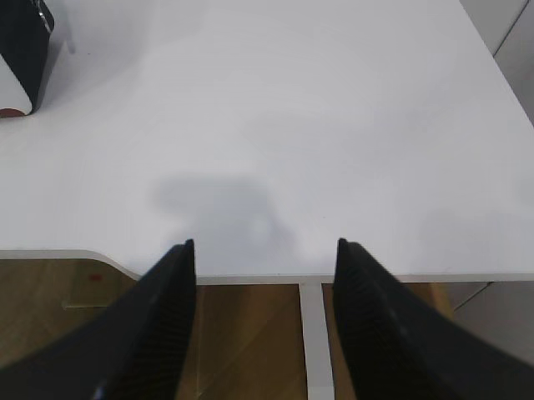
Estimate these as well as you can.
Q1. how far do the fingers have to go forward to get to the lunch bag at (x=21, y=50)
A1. 29.6 centimetres

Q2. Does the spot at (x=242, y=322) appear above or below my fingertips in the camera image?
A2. below

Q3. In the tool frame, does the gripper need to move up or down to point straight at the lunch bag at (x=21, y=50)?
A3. up

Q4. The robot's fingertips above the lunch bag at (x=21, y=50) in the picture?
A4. no

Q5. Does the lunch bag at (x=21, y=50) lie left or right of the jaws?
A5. left

